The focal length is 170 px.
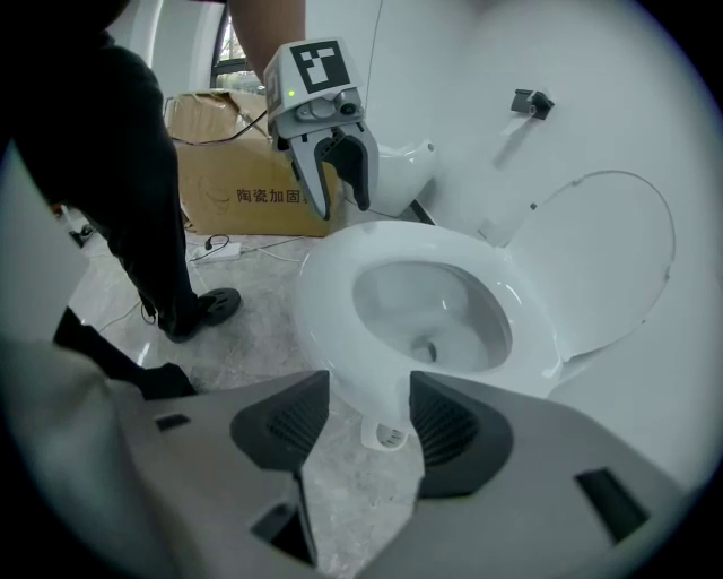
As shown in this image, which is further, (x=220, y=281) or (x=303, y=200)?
(x=303, y=200)

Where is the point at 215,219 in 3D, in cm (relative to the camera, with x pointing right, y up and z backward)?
(-65.4, 29.5, -57.8)

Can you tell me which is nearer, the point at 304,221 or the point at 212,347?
the point at 212,347

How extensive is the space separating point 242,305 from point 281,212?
42.9cm

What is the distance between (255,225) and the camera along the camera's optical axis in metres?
0.668

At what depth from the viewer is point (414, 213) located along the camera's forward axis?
1474 millimetres

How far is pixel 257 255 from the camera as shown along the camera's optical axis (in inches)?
24.92

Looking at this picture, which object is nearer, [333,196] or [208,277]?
[208,277]

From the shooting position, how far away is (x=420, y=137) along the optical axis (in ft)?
3.875

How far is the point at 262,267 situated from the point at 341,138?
1.893ft

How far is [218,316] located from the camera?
1.320 feet

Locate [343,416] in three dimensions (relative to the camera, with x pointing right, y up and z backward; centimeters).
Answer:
(-5.4, -34.2, -38.6)

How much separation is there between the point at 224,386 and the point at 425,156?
1446mm

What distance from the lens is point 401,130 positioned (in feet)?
3.756

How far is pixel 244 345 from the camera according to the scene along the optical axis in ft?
1.365

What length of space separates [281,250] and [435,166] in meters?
1.126

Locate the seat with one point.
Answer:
(616, 255)

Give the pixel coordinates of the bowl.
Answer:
[429,300]

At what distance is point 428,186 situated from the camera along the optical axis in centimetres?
129.5
